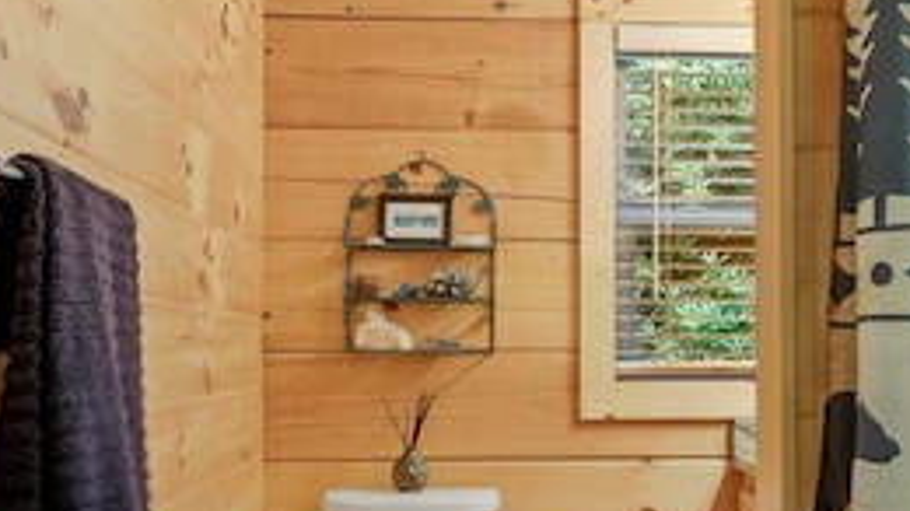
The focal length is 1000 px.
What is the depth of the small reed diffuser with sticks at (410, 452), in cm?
262.0
